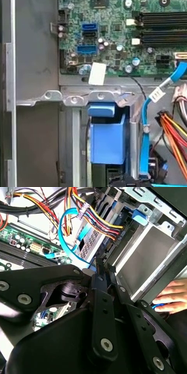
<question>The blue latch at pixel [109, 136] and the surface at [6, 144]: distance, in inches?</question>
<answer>2.7 in</answer>
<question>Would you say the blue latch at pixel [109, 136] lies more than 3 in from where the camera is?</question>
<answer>yes</answer>
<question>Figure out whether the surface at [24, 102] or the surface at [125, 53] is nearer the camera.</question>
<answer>the surface at [24, 102]</answer>
